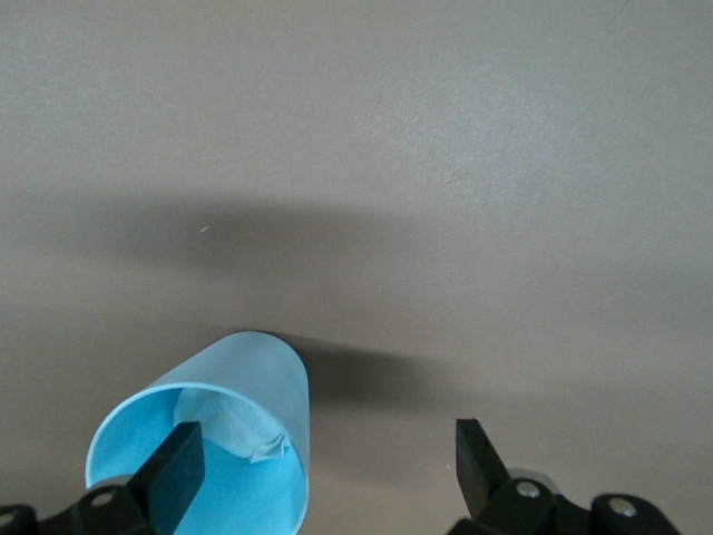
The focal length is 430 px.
depth from camera for pixel <231, 67>
Answer in millimeters. 190 mm
Estimate how far pixel <138, 185> lies from pixel <231, 67> in the physical scene. Answer in millimeters. 70 mm
Report the depth value at pixel <657, 26>. Answer in millimeters. 182 mm
Tell me the distance between pixel <393, 280> and pixel <657, 26>. Answer in millimeters. 157 mm
Could you estimate how far pixel <601, 300> is from the camera, in millimeters? 207 mm
Can you estimate how far pixel <291, 373> is from pixel <535, 161>, in millimeters? 146 mm
